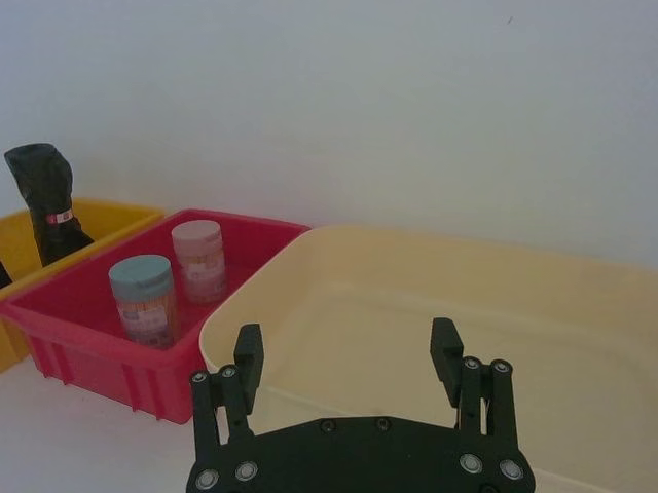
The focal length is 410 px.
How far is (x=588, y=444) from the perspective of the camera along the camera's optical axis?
28.9 centimetres

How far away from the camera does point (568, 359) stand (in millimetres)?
357

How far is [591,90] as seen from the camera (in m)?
0.34

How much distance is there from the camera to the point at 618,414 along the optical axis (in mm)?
309

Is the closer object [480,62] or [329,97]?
[480,62]

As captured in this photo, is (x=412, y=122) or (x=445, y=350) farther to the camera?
(x=412, y=122)

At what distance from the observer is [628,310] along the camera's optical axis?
0.38 meters

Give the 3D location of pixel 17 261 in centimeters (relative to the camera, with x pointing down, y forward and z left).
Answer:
(1.8, 49.7, 38.9)

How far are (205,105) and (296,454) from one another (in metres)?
0.44

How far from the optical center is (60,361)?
1.046 ft

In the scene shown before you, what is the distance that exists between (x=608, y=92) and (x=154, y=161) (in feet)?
1.60

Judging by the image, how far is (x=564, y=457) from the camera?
0.28 metres

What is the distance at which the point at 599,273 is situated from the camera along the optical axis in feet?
1.24

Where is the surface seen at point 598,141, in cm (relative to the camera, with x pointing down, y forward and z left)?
(-9.3, 35.2, -23.6)

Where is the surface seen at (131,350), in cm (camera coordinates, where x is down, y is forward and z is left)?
(7.2, 27.7, 13.8)

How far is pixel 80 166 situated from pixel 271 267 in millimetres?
360

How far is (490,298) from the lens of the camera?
418 millimetres

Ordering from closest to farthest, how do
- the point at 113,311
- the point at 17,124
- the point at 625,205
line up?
the point at 625,205 < the point at 113,311 < the point at 17,124

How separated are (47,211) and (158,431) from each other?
272 millimetres

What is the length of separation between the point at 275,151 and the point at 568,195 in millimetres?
306

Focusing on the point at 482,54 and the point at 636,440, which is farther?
the point at 482,54

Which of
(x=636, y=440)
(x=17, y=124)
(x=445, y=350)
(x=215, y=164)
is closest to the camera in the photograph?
(x=445, y=350)

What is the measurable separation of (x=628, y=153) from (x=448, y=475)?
14.44 inches
